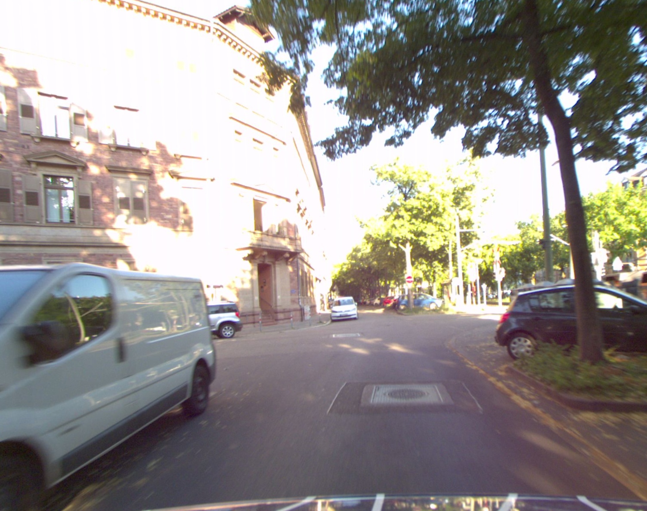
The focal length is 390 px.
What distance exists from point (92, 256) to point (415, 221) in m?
21.8

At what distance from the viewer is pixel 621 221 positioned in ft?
106

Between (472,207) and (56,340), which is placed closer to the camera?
(56,340)

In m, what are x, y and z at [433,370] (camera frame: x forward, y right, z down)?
(7.74, 2.33, 2.41)

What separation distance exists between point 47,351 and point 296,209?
2557 cm

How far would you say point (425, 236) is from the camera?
3096 centimetres

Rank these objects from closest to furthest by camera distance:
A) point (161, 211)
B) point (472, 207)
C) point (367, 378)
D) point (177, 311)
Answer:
point (177, 311), point (367, 378), point (161, 211), point (472, 207)

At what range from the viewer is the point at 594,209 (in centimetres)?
3554

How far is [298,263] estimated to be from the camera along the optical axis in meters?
27.8

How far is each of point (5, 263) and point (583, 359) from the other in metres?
22.4

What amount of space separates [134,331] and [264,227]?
22.3 metres

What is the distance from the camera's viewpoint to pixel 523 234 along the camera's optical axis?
6047 centimetres

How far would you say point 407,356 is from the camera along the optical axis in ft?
31.8

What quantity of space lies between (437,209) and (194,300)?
29.3 meters

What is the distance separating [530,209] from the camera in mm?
59845

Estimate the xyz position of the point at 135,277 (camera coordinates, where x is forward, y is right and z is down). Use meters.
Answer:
(21.01, -9.04, 1.21)

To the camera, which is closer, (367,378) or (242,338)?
(367,378)

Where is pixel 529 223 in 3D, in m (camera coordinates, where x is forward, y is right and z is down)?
(58.88, 32.83, -5.19)

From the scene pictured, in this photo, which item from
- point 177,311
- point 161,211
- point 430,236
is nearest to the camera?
point 177,311

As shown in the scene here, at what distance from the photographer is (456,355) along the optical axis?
9.47 meters

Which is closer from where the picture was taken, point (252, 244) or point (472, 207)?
point (252, 244)

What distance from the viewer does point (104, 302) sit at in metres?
3.96

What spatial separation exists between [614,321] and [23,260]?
73.9 ft
